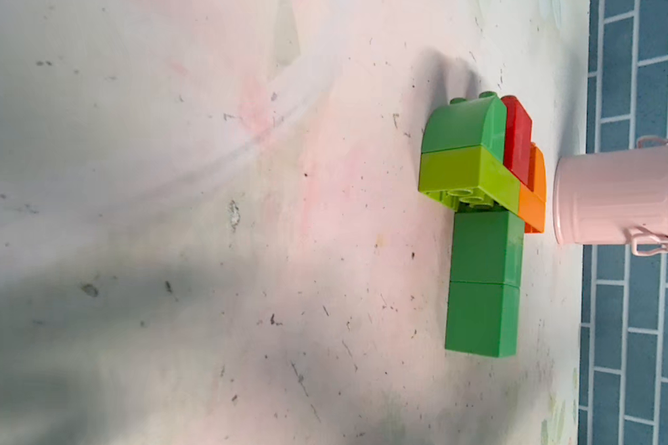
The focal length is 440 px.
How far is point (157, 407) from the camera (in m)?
0.120
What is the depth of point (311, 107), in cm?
16.4
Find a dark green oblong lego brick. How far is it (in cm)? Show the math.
Location: (468, 122)
Edges: (428, 121), (505, 128)
Size in pixels = √((505 - 428)² + (128 - 121)²) = 77 px
True size ≈ 4.0 cm
Distance from the camera = focal length · true size / size in pixels = 440 · 4.0 / 77 = 22.9 cm
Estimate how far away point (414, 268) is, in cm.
23.1
